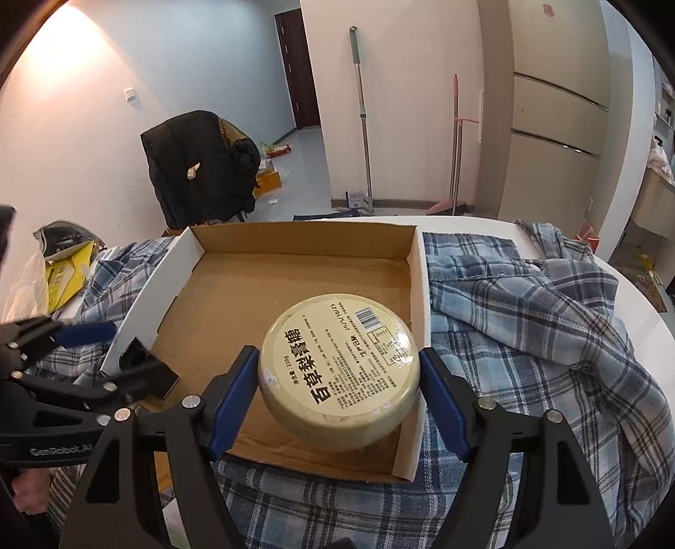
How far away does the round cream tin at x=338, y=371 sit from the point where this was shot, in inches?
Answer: The round cream tin at x=338, y=371 sits about 3.8 inches away.
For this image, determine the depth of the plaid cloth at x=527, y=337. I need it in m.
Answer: 0.156 metres, roughly.
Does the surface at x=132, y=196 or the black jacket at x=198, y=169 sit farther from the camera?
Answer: The surface at x=132, y=196, I'd say.
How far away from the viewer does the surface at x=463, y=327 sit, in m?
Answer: I'd say 0.184 metres.
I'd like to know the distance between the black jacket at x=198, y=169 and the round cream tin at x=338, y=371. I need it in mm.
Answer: Somewhere around 1375 millimetres.
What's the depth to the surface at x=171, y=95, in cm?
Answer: Around 136.1 centimetres.
